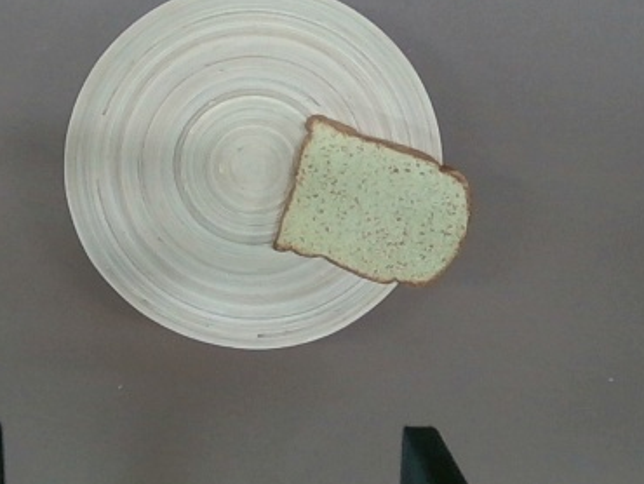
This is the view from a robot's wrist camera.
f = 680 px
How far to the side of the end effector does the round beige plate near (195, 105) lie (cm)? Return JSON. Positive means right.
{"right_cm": -3.4}
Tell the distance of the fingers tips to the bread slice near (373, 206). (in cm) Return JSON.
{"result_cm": 38.9}
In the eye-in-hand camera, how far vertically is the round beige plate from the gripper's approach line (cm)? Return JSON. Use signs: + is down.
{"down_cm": -9.2}
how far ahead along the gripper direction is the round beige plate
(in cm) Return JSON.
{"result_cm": 39.4}
